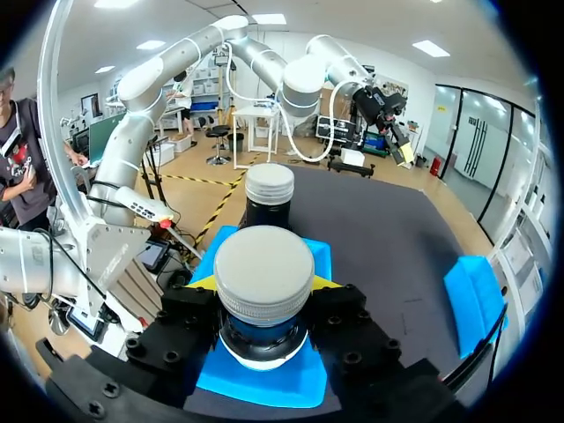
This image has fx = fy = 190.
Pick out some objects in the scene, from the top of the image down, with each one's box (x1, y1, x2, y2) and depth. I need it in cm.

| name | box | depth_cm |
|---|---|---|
| white box | [195, 69, 209, 79] | 320.9 |
| white table | [233, 106, 279, 169] | 197.4 |
| white box | [256, 126, 269, 138] | 323.4 |
| black stool | [205, 127, 232, 166] | 228.3 |
| white box | [169, 137, 192, 154] | 272.3 |
| white box | [143, 142, 174, 167] | 235.7 |
| white box | [340, 148, 365, 167] | 234.4 |

